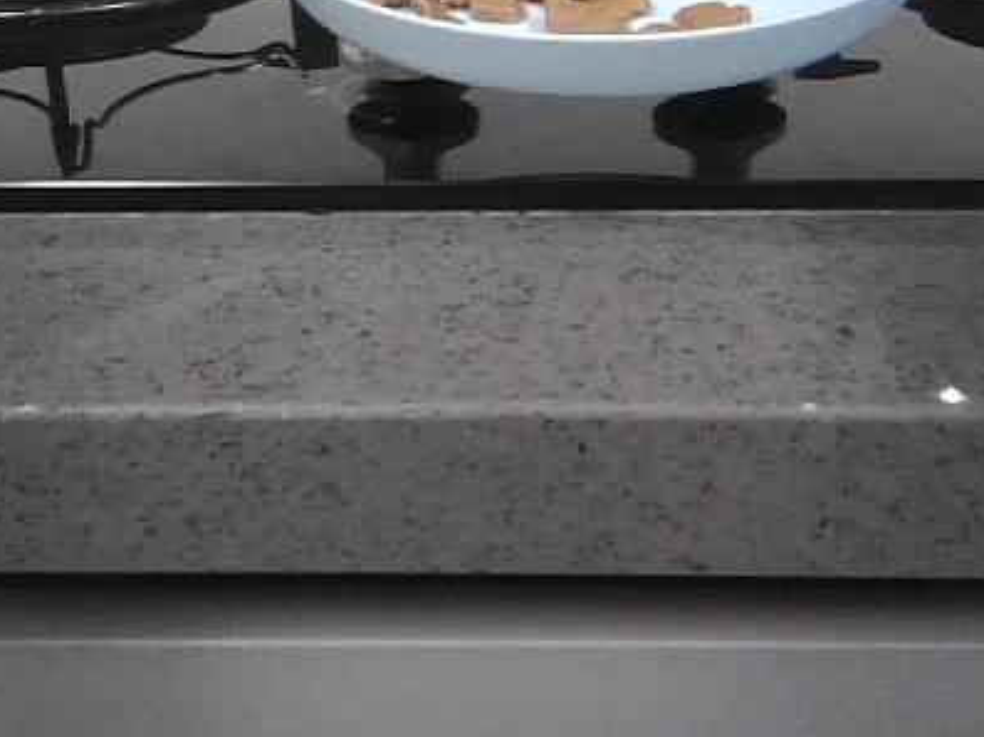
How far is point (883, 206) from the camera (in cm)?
30.9
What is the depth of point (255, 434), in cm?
23.4
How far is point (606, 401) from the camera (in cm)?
23.3
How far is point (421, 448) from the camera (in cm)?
23.6
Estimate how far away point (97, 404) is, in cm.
23.5
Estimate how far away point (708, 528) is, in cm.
24.2
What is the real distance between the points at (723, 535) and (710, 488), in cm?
1.2
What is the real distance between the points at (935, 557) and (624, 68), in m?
0.118
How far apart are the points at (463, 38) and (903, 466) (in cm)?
12.5
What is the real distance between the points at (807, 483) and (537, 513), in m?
0.053
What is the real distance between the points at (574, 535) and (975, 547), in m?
0.080
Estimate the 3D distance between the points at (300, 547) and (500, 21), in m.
0.134
